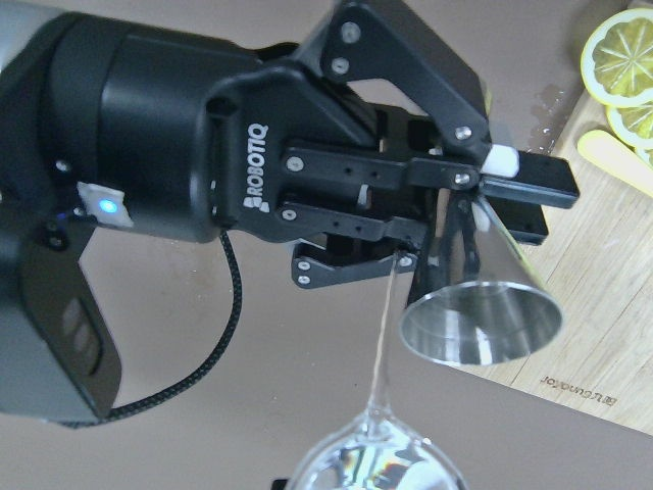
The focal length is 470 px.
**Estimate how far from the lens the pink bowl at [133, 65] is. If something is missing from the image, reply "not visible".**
not visible

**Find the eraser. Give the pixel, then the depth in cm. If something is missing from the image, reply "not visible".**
not visible

**Locate the steel jigger and estimate the distance from the camera (cm). If something is missing from the image, reply "not visible".**
[481, 307], 16.1 centimetres

